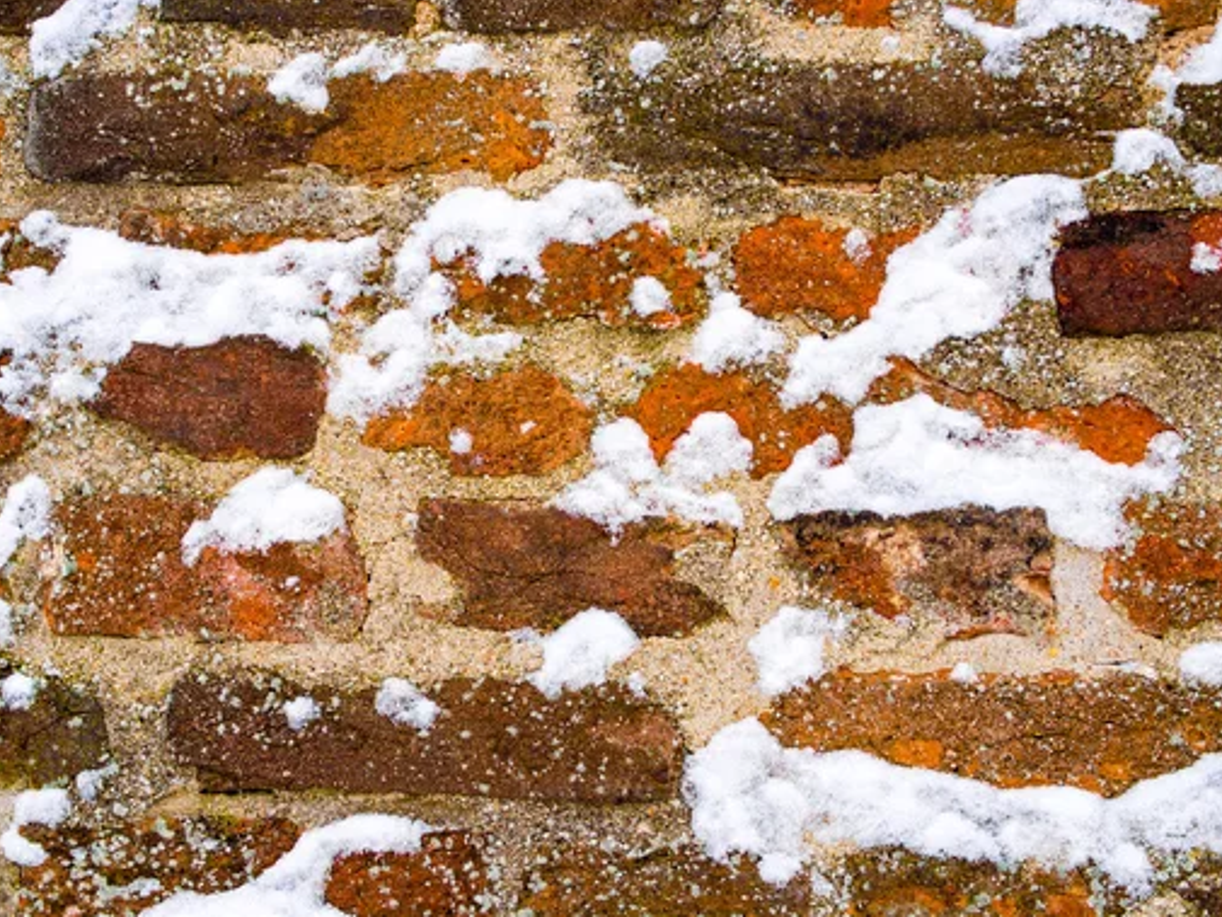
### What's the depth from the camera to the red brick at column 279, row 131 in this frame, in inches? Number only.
31.4

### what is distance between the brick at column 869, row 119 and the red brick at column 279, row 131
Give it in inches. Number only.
10.0

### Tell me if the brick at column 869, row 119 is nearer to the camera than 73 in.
Yep

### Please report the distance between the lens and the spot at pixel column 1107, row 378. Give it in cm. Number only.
77.6

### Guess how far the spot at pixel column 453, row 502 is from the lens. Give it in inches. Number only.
31.2

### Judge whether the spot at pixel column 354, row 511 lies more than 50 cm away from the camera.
Yep

